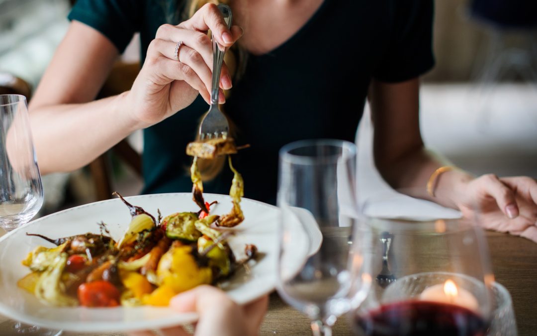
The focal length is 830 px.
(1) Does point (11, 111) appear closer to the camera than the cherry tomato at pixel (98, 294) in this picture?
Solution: no
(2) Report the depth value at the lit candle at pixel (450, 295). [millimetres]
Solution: 679
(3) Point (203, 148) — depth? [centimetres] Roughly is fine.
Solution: 84
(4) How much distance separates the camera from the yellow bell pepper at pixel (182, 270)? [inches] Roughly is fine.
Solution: 29
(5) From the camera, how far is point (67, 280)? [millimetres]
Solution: 744
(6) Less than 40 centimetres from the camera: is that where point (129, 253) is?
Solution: no
